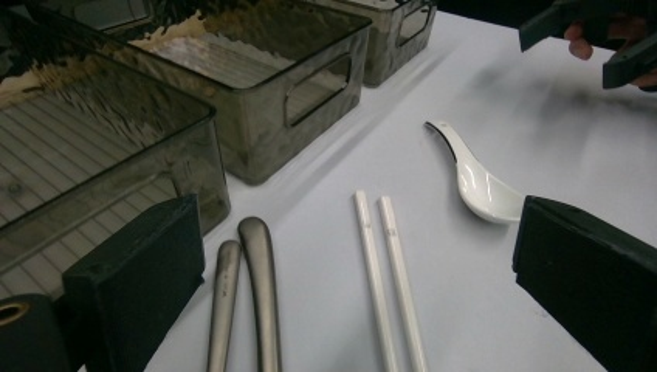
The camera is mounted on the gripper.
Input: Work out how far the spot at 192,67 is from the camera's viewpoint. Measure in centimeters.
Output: 36.4 cm
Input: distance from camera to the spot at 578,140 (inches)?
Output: 12.0 in
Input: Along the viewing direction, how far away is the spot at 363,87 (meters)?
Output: 0.351 m
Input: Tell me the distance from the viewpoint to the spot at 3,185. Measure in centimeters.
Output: 22.8 cm
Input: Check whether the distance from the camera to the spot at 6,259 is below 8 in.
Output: yes
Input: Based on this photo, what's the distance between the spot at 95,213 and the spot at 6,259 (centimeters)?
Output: 3.1 cm
